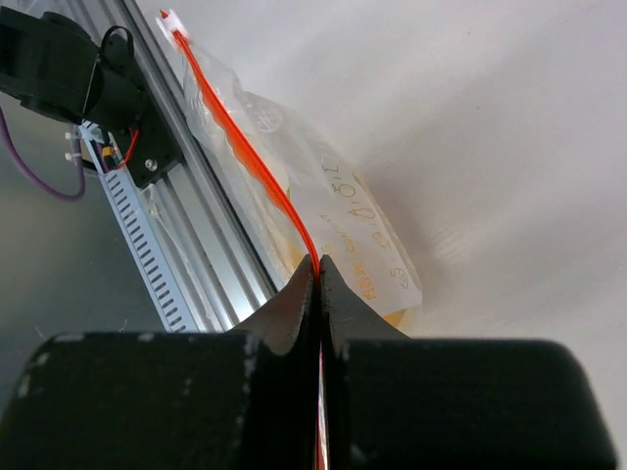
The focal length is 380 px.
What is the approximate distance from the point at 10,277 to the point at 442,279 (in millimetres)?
574

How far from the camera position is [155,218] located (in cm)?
44.9

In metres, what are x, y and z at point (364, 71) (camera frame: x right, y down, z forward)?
(0.046, -0.163, 0.375)

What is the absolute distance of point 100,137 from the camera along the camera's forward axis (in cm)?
49.2

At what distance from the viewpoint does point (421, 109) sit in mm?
352

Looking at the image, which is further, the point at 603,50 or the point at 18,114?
the point at 18,114

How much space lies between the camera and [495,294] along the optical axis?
1.037 feet

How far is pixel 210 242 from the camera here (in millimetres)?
419

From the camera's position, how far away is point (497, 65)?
33.2cm

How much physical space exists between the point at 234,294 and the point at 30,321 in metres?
0.320

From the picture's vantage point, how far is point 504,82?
328 mm

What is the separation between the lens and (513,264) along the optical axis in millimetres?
313

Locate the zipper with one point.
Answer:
(245,157)

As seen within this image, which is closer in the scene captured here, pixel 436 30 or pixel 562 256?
pixel 562 256

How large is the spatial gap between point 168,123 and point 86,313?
257 millimetres

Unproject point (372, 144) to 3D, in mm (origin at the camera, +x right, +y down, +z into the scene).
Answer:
(52, -89, 366)

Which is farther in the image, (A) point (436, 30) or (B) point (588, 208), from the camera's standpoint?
(A) point (436, 30)

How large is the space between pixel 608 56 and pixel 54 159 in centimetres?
63.7
